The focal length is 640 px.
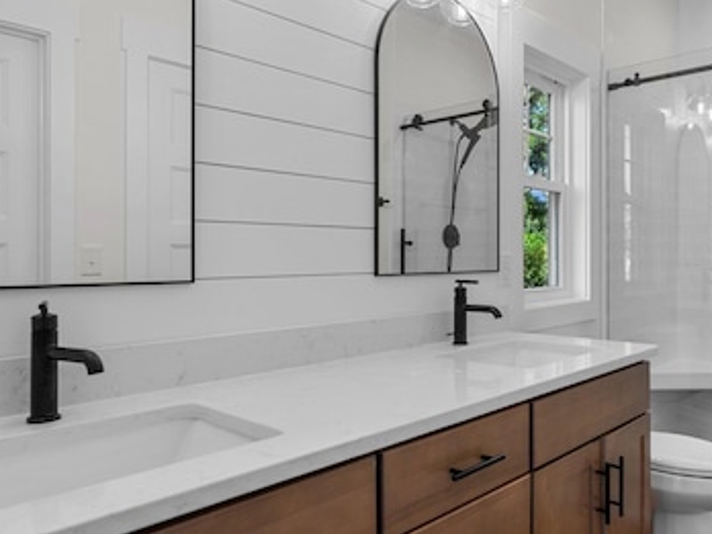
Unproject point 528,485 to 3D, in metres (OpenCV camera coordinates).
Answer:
(0.38, 0.47, 1.36)

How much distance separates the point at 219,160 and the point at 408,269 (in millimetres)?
700

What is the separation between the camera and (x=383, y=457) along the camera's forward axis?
1.04 meters

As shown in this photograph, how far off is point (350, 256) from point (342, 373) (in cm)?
37

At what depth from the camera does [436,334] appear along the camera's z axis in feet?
6.68

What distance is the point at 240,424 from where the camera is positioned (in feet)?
3.73

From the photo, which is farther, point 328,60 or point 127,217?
point 328,60

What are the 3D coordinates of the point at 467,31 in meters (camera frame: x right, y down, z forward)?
(0.39, -0.81, 2.15)

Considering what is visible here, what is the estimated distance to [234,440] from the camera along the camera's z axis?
3.78ft

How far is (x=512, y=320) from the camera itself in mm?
2325

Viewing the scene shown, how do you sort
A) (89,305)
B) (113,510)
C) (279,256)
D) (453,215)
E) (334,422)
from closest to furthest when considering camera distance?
(113,510) → (334,422) → (89,305) → (279,256) → (453,215)

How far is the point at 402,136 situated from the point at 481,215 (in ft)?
1.54

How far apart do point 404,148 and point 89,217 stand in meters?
0.96

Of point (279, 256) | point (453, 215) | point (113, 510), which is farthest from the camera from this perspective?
point (453, 215)

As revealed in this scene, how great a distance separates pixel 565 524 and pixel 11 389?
1197 mm

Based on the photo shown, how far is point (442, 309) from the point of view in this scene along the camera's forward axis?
2070 mm

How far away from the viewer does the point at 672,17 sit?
138 inches

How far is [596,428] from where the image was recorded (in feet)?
5.24

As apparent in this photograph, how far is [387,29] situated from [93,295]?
3.68ft

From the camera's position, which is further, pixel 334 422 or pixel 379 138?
pixel 379 138

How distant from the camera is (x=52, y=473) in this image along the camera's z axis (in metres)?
1.09

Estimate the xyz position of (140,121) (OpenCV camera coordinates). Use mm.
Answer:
(-433, -297, 1342)

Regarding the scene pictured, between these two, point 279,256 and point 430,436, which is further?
point 279,256
